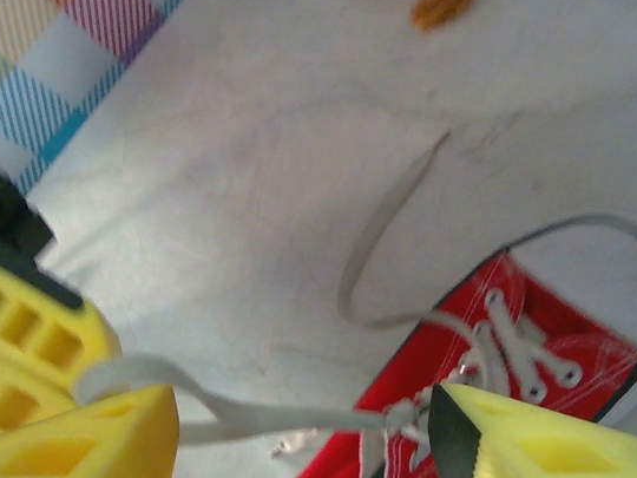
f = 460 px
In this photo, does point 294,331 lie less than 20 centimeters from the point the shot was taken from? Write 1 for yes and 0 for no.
0
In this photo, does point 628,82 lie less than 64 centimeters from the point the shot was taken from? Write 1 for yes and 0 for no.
1
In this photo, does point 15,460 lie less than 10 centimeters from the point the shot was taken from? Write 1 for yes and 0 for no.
1
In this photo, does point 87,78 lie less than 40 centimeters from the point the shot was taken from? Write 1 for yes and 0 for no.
0
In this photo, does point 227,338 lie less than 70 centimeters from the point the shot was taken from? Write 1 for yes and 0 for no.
1
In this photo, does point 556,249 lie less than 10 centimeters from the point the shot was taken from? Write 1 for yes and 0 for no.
0
